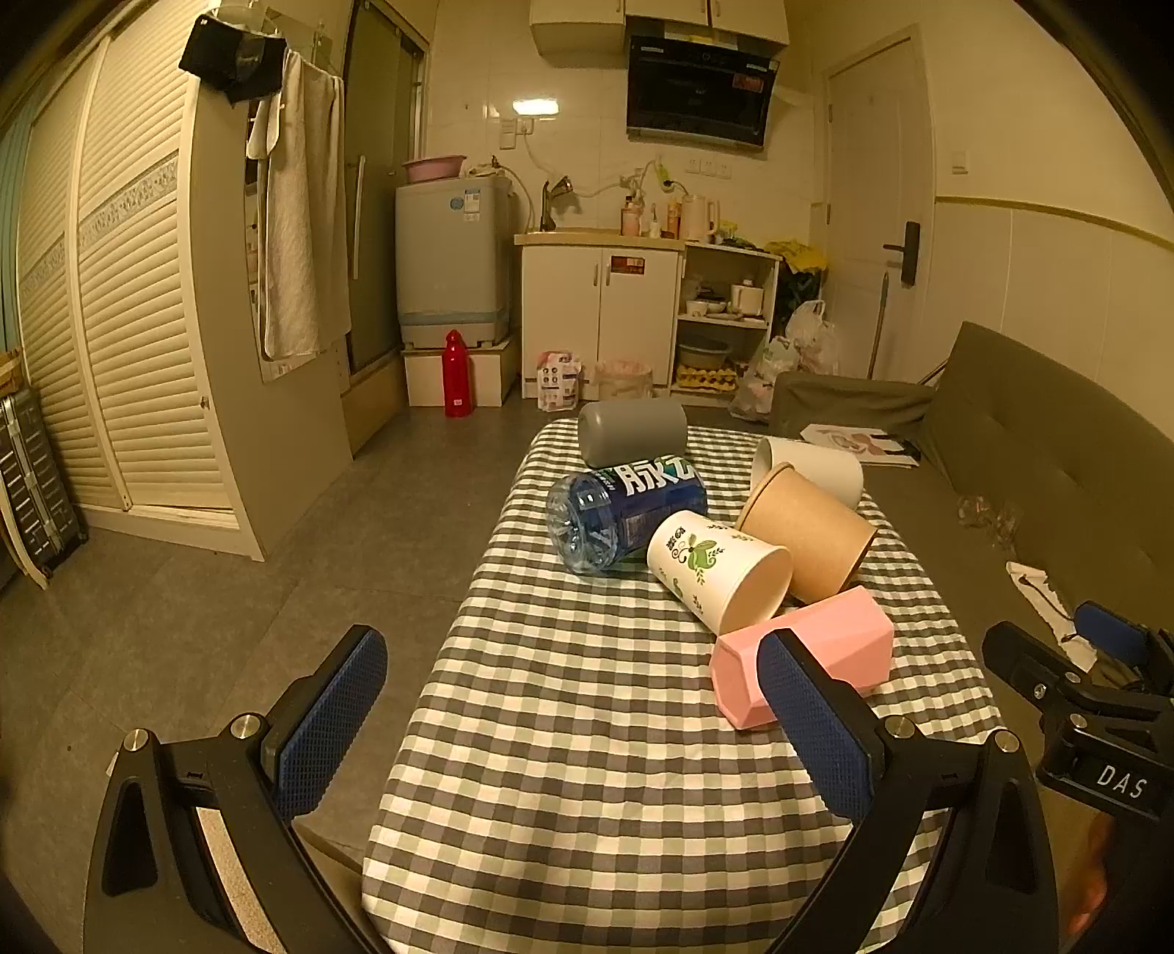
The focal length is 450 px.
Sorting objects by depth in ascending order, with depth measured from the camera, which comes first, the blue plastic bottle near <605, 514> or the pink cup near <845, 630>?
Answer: The pink cup
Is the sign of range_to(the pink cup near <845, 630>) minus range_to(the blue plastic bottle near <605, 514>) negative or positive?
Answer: Negative
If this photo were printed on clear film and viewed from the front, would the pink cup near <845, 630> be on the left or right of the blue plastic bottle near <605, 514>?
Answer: Right
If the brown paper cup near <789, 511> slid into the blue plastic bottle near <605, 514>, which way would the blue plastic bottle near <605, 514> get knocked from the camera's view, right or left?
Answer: Left
